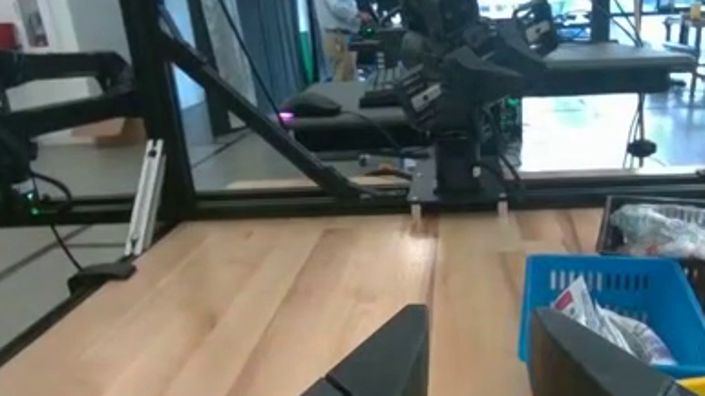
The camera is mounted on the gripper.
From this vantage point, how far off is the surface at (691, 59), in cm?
Looks like 101.9 cm.
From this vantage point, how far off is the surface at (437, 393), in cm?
Looks like 39.1 cm.
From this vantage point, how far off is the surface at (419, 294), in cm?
Looks like 53.2 cm.
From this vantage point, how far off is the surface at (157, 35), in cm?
Looks like 72.8 cm.
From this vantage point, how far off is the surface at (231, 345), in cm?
Looks like 48.2 cm.
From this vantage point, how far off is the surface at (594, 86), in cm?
Looks like 105.9 cm.
